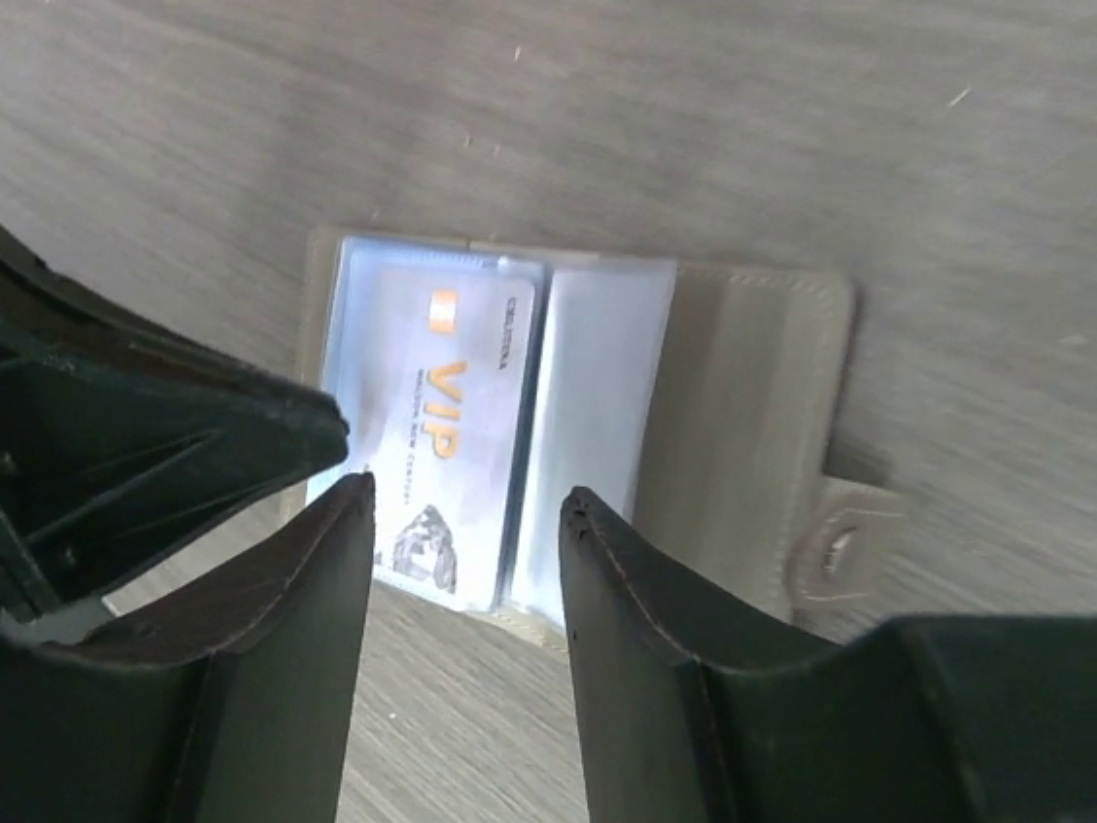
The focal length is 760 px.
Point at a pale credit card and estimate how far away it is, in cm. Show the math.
Location: (428, 368)
Opposite edges: (398, 584), (442, 253)
Size in the image = √((442 - 398)² + (584 - 253)²) = 334 px
Actual size ≈ 9.5 cm
Distance from the camera = focal length × actual size / size in the image = 760 × 9.5 / 334 = 21.6 cm
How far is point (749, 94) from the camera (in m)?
0.173
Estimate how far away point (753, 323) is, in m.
0.173
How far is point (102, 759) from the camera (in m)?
0.049
